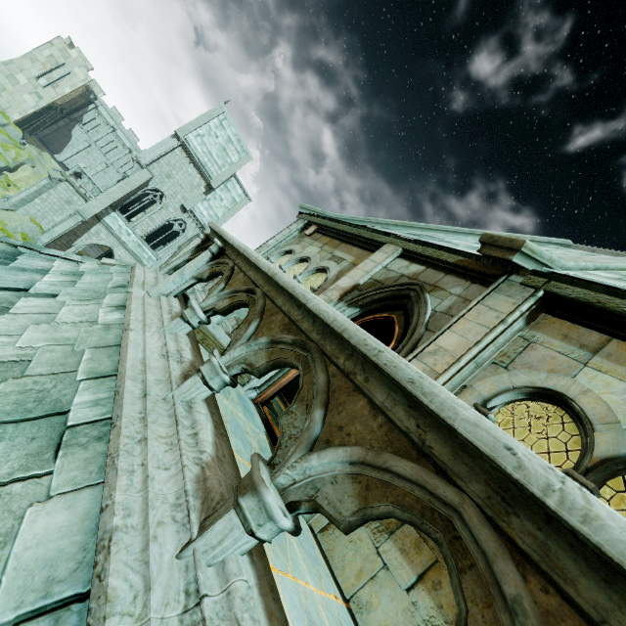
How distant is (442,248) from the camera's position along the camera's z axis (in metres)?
5.43

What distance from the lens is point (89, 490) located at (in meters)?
1.31

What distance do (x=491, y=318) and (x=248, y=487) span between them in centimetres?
382

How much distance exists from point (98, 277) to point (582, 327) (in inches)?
229

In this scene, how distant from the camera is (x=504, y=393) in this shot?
3.40 meters

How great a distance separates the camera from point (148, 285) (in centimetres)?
389

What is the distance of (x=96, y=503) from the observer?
4.17 ft

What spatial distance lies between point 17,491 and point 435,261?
219 inches

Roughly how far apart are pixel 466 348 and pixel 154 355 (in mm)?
3436

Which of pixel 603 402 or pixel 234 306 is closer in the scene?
pixel 234 306

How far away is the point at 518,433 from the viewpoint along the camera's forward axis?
1459cm

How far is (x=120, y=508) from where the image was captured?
4.09 feet

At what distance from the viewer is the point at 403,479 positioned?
3.44 feet

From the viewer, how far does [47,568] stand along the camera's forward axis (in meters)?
1.05

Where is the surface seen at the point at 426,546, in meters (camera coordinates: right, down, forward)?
(1.01, 2.07, 2.78)

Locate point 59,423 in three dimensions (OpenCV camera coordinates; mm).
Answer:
(-1339, 581, 1651)

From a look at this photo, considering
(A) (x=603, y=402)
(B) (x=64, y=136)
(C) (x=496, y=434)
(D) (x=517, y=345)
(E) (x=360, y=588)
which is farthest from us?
(B) (x=64, y=136)

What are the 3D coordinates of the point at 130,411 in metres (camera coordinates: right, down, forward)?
(-1.03, 0.55, 1.76)

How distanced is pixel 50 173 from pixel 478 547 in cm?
3451

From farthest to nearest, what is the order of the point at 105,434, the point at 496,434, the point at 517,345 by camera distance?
the point at 517,345
the point at 105,434
the point at 496,434

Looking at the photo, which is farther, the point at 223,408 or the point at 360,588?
the point at 223,408

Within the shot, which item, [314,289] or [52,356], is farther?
[314,289]

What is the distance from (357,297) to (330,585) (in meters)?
4.02
